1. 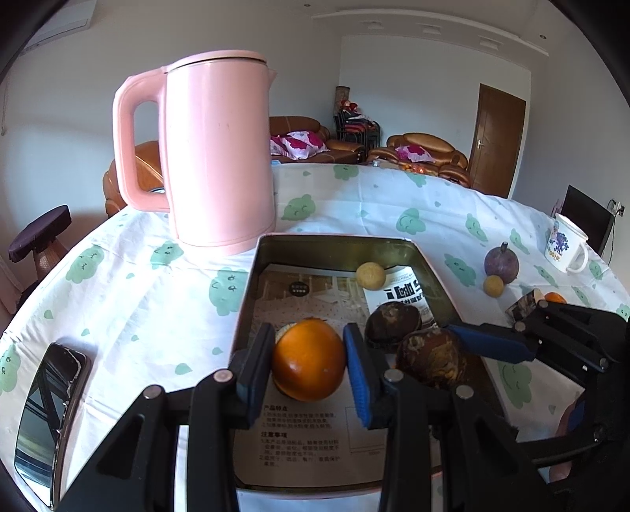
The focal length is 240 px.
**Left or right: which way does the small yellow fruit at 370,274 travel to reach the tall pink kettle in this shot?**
left

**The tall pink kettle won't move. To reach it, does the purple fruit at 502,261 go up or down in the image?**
up

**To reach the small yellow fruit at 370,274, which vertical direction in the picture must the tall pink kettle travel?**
down

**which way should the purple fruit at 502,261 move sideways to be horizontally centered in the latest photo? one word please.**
left

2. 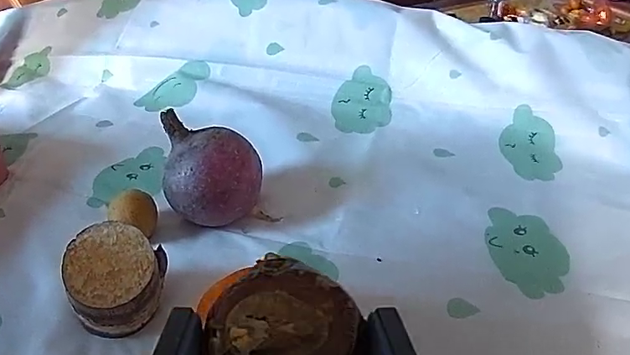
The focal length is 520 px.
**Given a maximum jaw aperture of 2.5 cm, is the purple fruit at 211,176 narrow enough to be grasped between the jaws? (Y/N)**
N

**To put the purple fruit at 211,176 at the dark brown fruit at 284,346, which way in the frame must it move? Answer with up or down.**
down

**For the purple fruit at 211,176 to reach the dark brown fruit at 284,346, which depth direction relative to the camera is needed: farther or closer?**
closer

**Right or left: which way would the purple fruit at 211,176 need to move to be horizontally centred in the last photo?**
right

